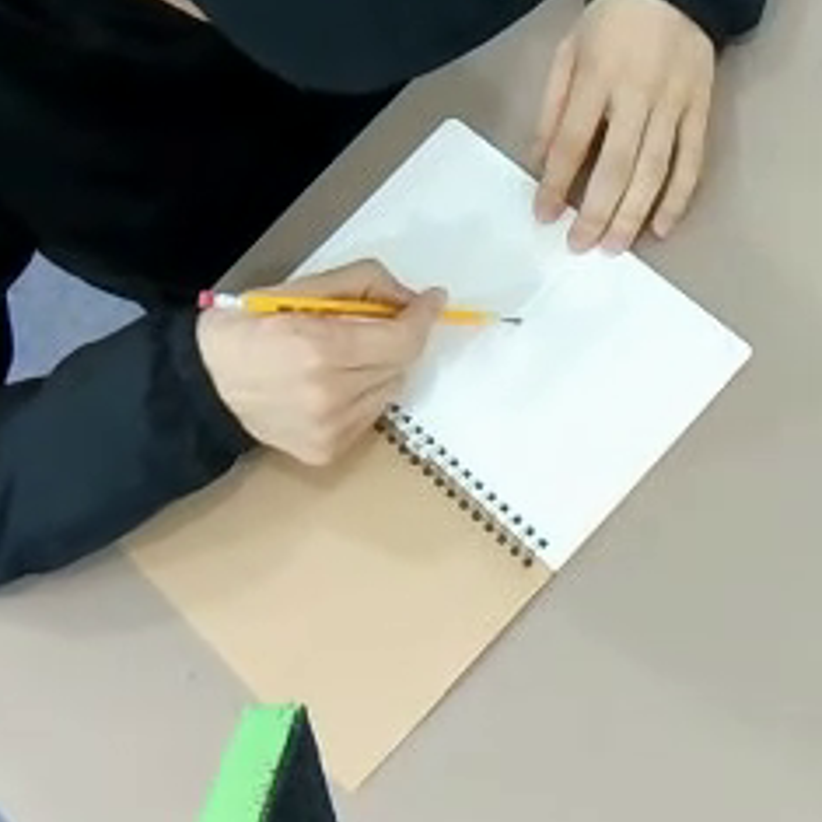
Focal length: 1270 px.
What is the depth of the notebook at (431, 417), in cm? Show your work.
True size ≈ 26.2 cm
Edges: (218, 651), (579, 256)
Size in pixels = √((579 - 218)² + (651 - 256)²) = 535 px
Depth = focal length · true size / size in pixels = 1270 · 26.2 / 535 = 62.2 cm
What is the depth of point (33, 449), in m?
0.571
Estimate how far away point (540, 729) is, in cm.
54.5
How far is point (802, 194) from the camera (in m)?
0.617
